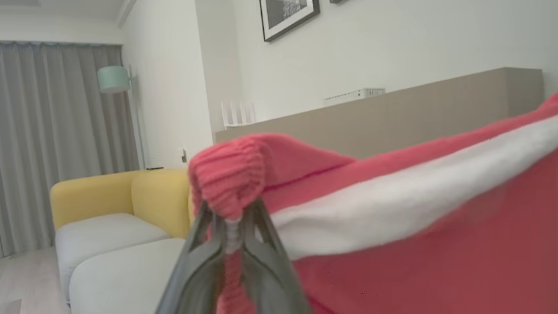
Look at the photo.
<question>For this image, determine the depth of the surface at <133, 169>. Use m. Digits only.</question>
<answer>3.47</answer>
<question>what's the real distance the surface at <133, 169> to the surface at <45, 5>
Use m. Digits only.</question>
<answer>1.80</answer>
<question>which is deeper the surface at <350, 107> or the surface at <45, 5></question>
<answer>surface at <45, 5></answer>
